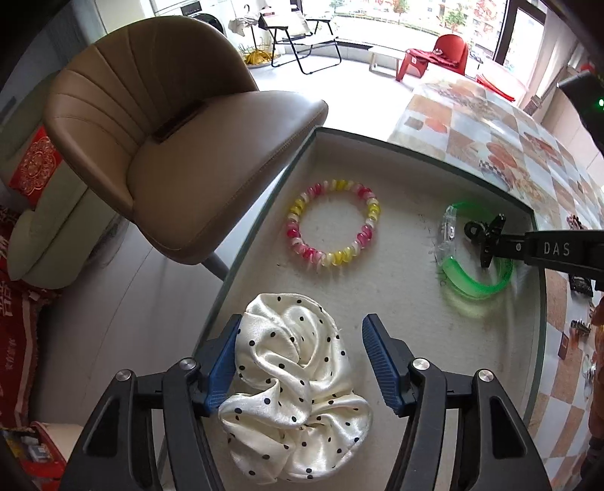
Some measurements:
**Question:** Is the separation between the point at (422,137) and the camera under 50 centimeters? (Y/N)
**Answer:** Y

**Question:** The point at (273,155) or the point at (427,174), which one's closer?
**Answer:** the point at (427,174)

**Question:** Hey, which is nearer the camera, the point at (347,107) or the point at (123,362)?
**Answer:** the point at (123,362)

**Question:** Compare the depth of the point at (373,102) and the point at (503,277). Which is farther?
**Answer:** the point at (373,102)

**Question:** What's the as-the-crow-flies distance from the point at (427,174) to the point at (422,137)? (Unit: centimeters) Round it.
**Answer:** ~9 centimeters

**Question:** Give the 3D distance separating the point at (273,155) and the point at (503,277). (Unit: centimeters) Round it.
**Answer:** ~38 centimeters

